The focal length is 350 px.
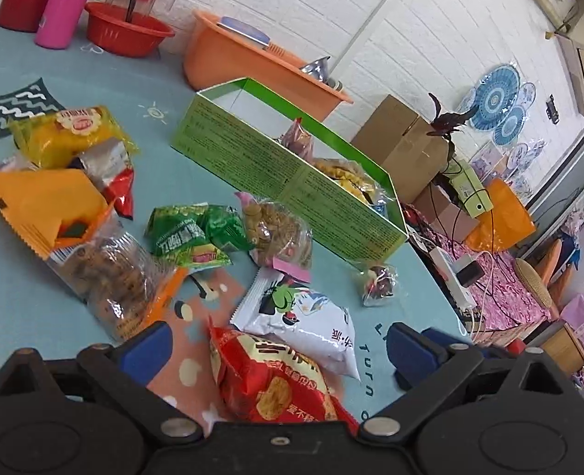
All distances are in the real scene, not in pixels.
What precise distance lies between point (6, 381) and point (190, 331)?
0.487ft

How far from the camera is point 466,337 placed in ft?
1.465

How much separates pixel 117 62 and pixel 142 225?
1.227 ft

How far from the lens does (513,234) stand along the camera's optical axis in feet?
3.990

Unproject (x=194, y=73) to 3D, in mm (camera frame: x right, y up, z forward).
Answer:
(-159, 272, 509)

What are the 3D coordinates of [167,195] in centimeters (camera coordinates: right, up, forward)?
(-11.0, 3.7, 29.0)

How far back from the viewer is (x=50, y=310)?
15.5 cm

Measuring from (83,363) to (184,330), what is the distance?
5.20 inches

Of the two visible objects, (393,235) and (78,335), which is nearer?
(78,335)

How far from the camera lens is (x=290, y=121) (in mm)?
517

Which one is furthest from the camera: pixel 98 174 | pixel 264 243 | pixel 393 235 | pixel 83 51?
pixel 83 51

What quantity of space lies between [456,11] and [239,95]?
30.01 inches

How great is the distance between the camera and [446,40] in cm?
83.6

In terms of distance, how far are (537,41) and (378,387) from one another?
1415 millimetres

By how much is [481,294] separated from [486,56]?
0.795 m

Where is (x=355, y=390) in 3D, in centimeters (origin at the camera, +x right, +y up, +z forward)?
(5.1, -12.1, 25.2)

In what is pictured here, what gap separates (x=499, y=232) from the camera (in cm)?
123.2

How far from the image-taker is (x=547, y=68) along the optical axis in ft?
3.397

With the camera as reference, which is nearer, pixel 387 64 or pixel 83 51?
pixel 83 51

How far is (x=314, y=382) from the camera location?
171 mm

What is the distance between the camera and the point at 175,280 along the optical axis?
20.5cm

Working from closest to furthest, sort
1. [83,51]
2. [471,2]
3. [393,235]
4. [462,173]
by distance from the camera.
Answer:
[393,235] < [83,51] < [471,2] < [462,173]

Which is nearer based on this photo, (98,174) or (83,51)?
(98,174)
